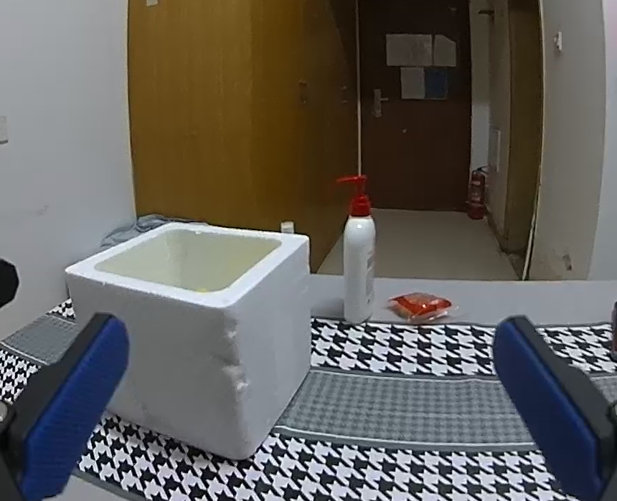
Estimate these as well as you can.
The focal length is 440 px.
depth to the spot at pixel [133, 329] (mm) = 341
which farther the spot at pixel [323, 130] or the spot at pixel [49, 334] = spot at pixel [323, 130]
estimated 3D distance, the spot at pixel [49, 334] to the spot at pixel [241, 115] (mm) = 1242
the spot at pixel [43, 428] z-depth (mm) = 70
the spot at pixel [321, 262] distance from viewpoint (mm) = 2882
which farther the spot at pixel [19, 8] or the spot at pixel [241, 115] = spot at pixel [241, 115]
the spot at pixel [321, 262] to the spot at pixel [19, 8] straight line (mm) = 2270
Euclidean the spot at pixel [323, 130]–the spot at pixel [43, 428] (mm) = 2756
